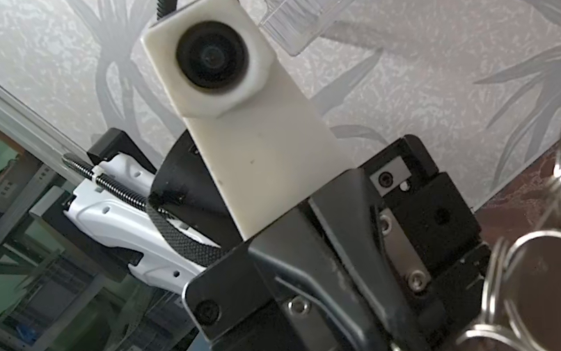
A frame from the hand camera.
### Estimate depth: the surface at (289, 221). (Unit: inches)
6.0 in

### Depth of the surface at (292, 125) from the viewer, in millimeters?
171 mm

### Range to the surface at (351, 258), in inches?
4.8 in

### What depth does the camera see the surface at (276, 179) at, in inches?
6.7 in

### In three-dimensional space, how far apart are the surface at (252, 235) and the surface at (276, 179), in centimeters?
1.9 cm

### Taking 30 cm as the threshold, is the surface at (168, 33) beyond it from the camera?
no

